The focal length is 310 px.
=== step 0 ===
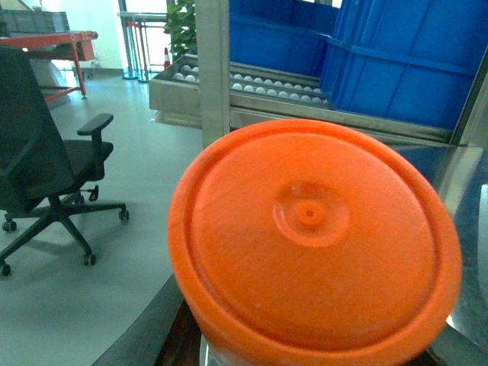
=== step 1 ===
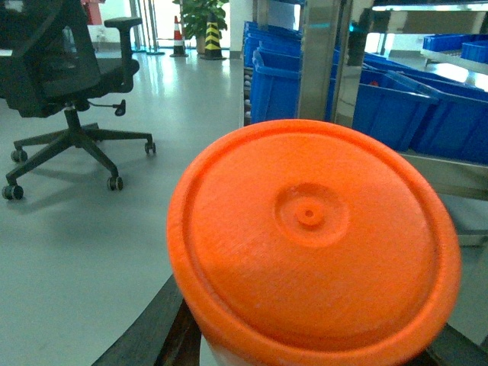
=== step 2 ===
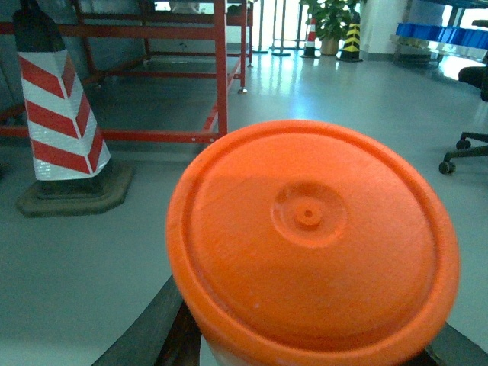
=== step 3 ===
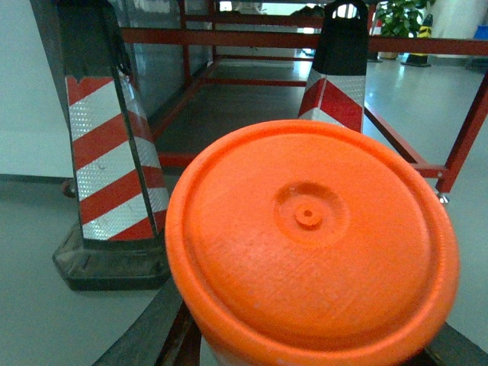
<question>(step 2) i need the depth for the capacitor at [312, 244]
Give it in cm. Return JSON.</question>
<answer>{"estimate_cm": 6.1}</answer>
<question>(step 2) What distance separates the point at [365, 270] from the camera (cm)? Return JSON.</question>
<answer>{"estimate_cm": 6.1}</answer>
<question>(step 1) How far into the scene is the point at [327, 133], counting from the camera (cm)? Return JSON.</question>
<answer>{"estimate_cm": 6.7}</answer>
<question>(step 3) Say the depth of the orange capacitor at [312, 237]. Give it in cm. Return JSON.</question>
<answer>{"estimate_cm": 6.2}</answer>
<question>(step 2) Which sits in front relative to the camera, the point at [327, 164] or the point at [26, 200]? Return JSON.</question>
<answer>{"estimate": "point at [327, 164]"}</answer>
